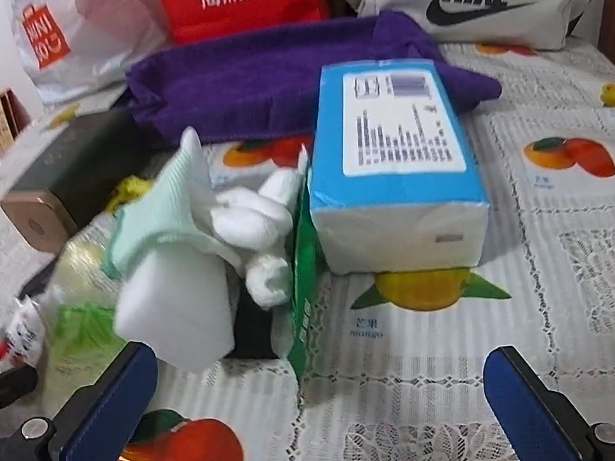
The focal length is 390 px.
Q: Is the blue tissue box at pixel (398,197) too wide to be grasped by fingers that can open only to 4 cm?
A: yes
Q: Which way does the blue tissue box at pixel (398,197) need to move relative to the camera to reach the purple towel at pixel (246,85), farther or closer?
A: farther
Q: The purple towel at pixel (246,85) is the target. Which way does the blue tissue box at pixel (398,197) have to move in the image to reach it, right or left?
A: left
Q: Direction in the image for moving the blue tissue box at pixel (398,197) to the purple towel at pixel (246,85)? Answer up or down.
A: up
